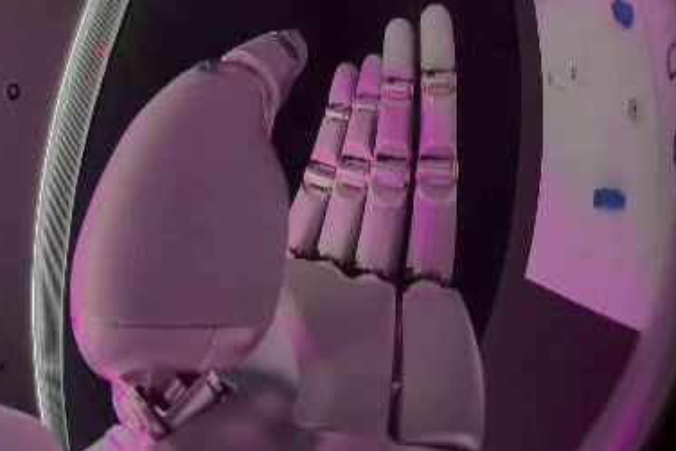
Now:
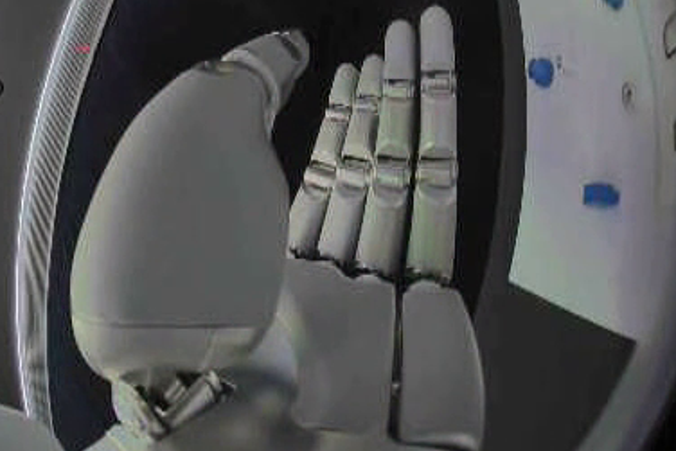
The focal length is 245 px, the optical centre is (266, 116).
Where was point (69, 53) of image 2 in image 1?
[84, 56]
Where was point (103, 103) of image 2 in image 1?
[119, 105]
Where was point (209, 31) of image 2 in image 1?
[225, 34]
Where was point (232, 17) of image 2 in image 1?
[248, 20]
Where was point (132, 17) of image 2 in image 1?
[146, 20]
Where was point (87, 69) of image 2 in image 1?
[102, 72]
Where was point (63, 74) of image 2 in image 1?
[78, 77]
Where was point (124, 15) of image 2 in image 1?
[139, 18]
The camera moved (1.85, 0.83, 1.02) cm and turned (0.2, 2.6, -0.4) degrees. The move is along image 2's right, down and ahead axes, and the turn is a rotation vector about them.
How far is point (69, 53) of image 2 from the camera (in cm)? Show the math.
Same point in image 1: (84, 56)
Lens distortion: too large to triangulate
Estimated depth ≈ 101.2 cm
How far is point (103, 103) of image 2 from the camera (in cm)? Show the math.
Same point in image 1: (119, 105)
Lens distortion: too large to triangulate
Estimated depth ≈ 98.6 cm
